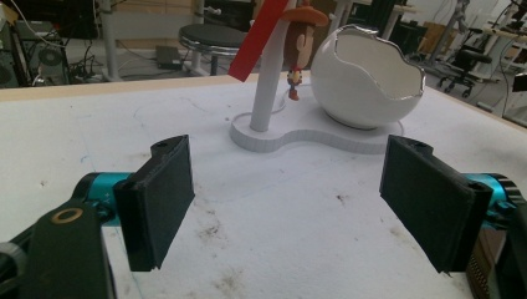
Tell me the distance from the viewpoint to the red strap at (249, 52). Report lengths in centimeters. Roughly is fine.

22 centimeters

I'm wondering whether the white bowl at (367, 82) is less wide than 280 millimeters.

Yes

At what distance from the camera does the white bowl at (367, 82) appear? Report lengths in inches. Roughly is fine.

11 inches

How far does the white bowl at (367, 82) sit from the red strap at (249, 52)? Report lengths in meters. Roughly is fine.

0.13 meters

